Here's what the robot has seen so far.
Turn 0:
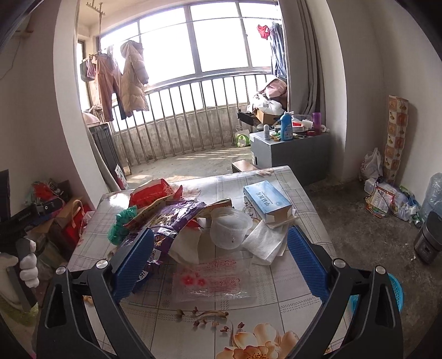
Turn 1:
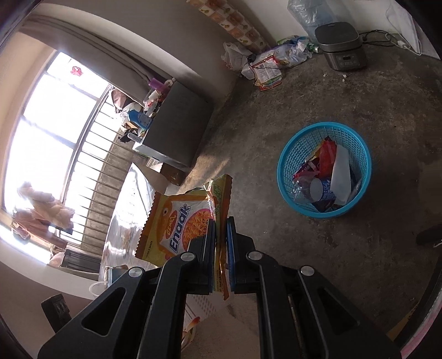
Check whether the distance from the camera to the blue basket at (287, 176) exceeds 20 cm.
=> yes
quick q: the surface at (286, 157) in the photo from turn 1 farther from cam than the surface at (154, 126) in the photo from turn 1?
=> no
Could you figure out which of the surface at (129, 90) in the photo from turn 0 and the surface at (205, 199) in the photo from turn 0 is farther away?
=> From the camera's viewpoint, the farther of the surface at (129, 90) in the photo from turn 0 and the surface at (205, 199) in the photo from turn 0 is the surface at (129, 90) in the photo from turn 0.
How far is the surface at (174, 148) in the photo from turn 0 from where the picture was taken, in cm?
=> Along the camera's viewing axis, the surface at (174, 148) in the photo from turn 0 is 245 cm out.
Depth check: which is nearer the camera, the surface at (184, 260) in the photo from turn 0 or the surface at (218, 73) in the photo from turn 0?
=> When the surface at (184, 260) in the photo from turn 0 and the surface at (218, 73) in the photo from turn 0 are compared by distance to the camera, the closer is the surface at (184, 260) in the photo from turn 0.
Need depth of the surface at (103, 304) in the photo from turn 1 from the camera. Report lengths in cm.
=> The depth of the surface at (103, 304) in the photo from turn 1 is 4 cm.
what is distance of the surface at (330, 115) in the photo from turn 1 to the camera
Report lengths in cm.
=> From where the picture was taken, the surface at (330, 115) in the photo from turn 1 is about 57 cm away.
